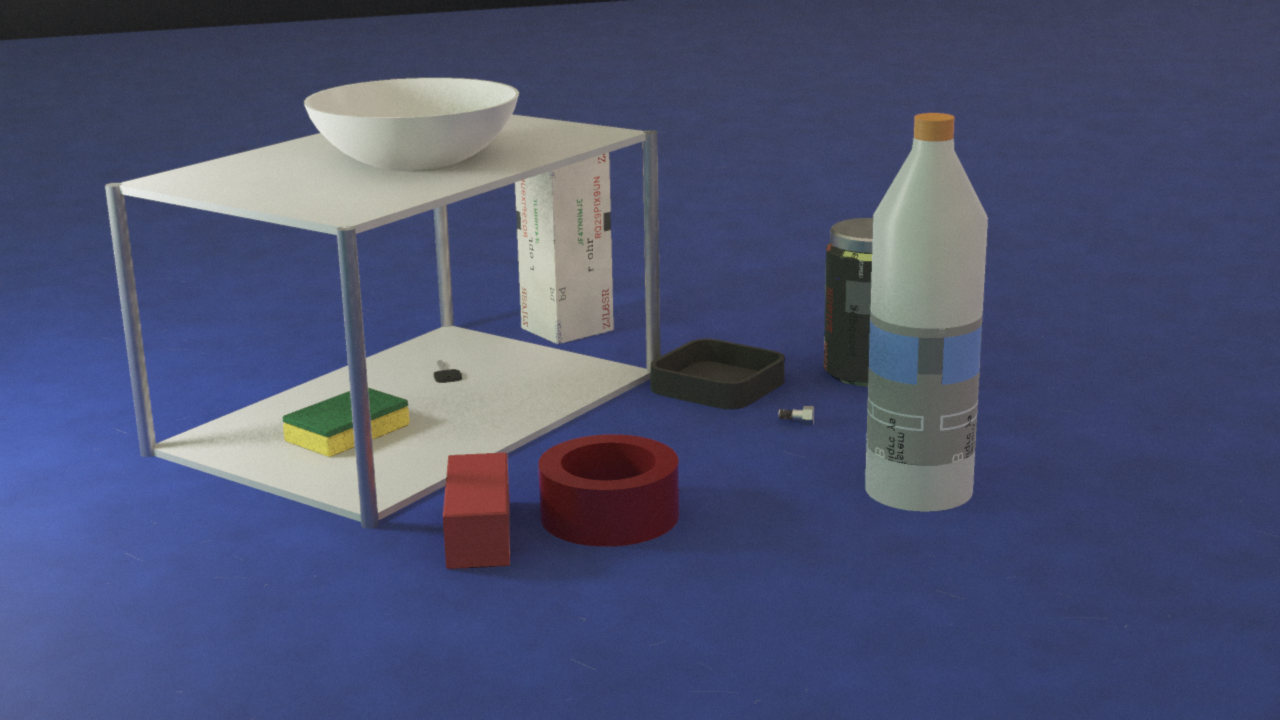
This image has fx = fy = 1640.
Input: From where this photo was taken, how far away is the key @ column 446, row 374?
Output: About 5.3 ft
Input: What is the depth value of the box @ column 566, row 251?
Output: About 5.6 ft
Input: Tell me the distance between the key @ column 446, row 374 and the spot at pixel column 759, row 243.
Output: About 2.0 ft
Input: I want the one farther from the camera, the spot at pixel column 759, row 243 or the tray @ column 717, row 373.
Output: The spot at pixel column 759, row 243
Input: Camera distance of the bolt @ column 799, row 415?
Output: About 4.9 ft
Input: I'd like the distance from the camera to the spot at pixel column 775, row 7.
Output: About 13.5 ft
